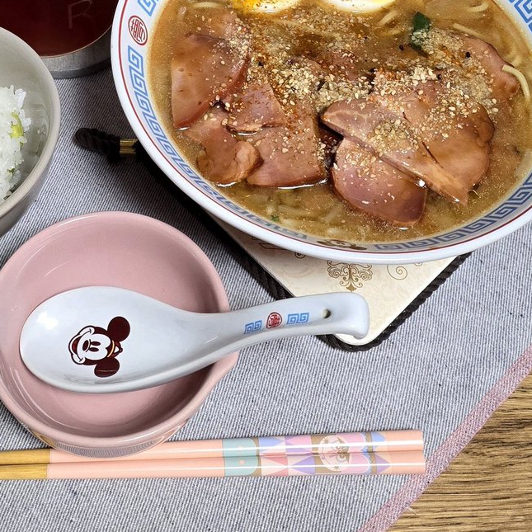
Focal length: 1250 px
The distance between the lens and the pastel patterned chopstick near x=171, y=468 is 18.6 in.
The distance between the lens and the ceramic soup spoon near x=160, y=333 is 19.1 in.
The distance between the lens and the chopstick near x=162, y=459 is 18.7 in.
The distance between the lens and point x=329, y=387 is 19.6 in.
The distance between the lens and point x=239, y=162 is 20.0 in.
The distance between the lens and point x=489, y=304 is 20.6 in.
